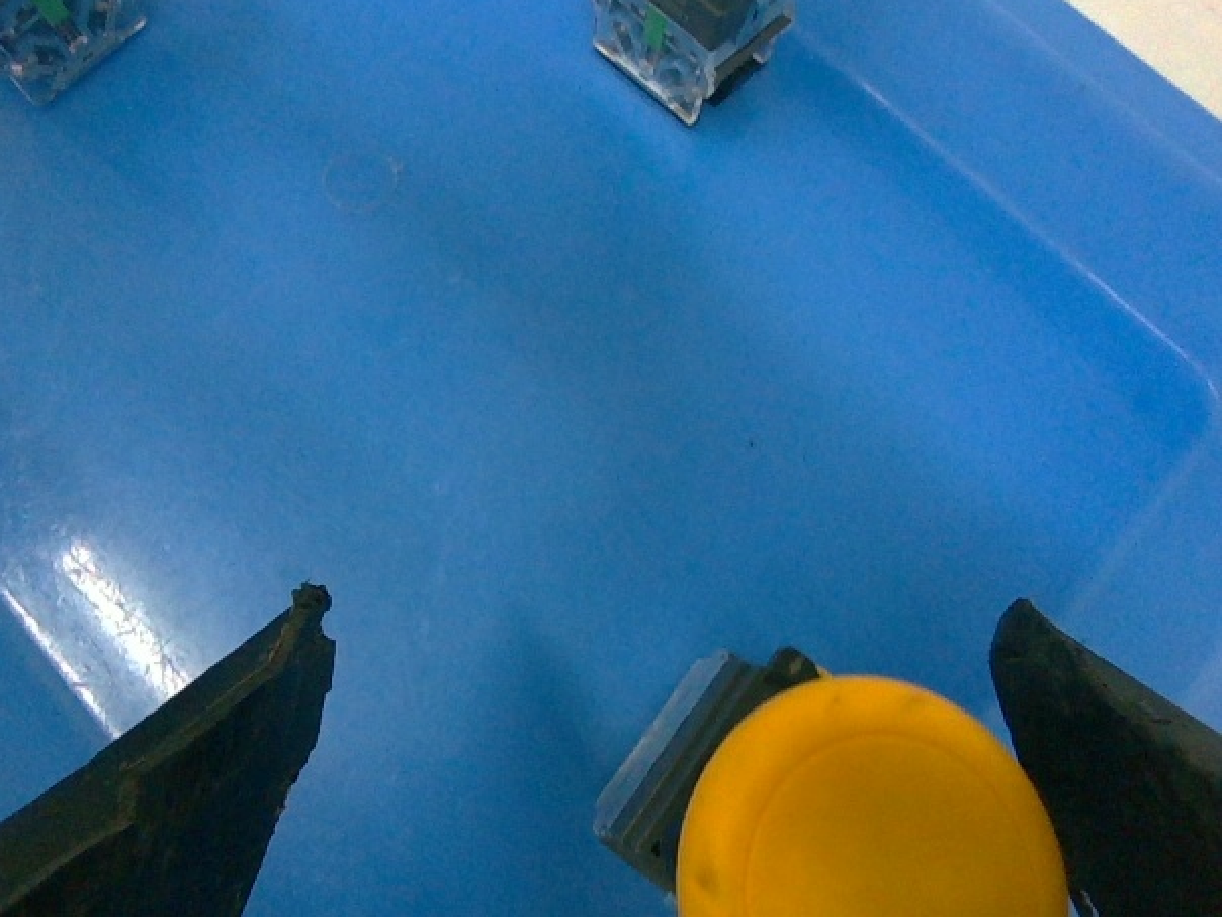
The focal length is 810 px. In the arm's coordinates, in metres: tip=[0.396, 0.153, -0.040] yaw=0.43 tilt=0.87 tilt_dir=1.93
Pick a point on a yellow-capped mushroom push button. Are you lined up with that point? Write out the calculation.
Yellow-capped mushroom push button: at (870, 796)
Spot straight below the gripper: (614, 662)
Gap right in the picture ≈ 0.016 m
Gap up in the picture ≈ -0.017 m
Picture right, in the arm's axes = (cos(yaw), sin(yaw)) = (cos(0.43), sin(0.43)) = (0.909, 0.417)
Picture up, in the arm's axes = (-sin(yaw), cos(yaw)) = (-0.417, 0.909)
Move = gap right · picture right + gap up · picture up = 0.016 · (0.909, 0.417) + (-0.017) · (-0.417, 0.909) = (0.022, -0.009) m
Target = tip + move = (0.396, 0.153) + (0.022, -0.009) = (0.418, 0.144) m
Length of the move = √(0.022² + (-0.009)²) = 0.024 m
Lined up (within 0.02 m)? 0.024 ≥ 0.02, so no
